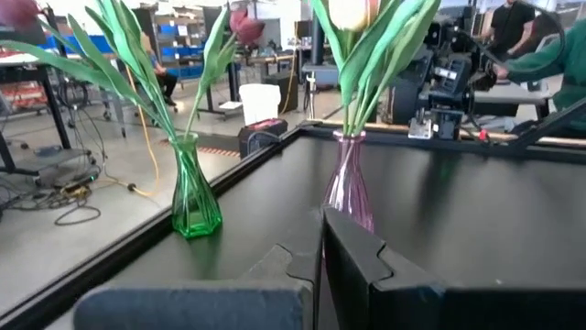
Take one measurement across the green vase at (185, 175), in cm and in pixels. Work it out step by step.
Actual size ≈ 13.3 cm
Edge pixels: (176, 138), (201, 236)
Apparent size = √((201 − 176)² + (236 − 138)²) = 101 px
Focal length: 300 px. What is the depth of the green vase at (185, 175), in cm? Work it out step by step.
Depth = focal length × actual size / apparent size = 300 × 13.3 / 101 = 39.5 cm
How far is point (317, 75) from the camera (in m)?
1.134
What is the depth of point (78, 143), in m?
3.088
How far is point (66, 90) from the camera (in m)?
2.991
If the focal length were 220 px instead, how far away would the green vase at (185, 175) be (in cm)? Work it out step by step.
Depth = focal length × actual size / apparent size = 220 × 13.3 / 101 = 29.0 cm
